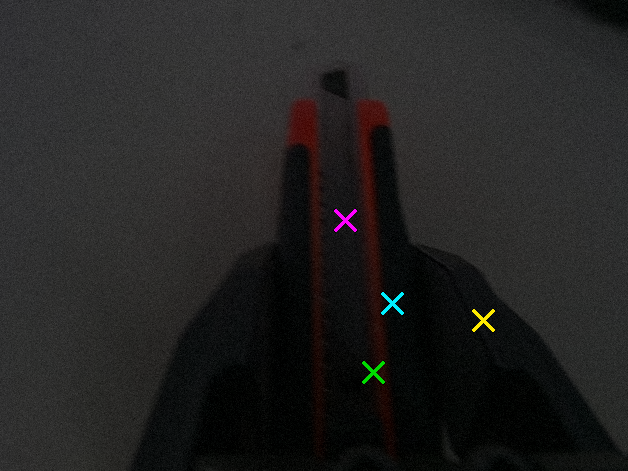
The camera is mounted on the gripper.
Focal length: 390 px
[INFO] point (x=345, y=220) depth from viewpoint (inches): 3.6
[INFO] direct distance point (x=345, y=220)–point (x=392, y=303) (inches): 0.9
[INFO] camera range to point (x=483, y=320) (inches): 2.4
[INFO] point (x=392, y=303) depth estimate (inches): 3.0
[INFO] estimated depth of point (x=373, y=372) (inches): 2.8
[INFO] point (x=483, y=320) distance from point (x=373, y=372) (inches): 0.9
